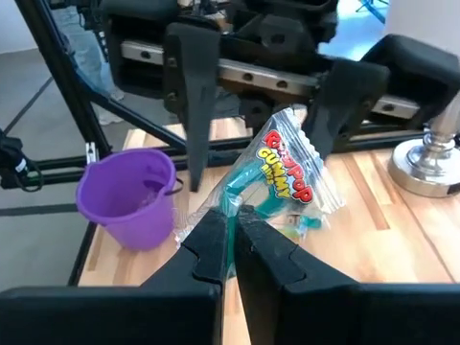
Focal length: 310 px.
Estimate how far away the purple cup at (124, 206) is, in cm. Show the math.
Actual size ≈ 17.4 cm
Edges: (123, 246), (127, 150)
Size in pixels = √((127 - 123)² + (246 - 150)²) = 96 px
Distance from the camera = focal length × actual size / size in pixels = 310 × 17.4 / 96 = 56.2 cm
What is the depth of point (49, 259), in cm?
165.5
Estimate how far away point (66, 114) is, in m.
2.876
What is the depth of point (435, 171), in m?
0.549
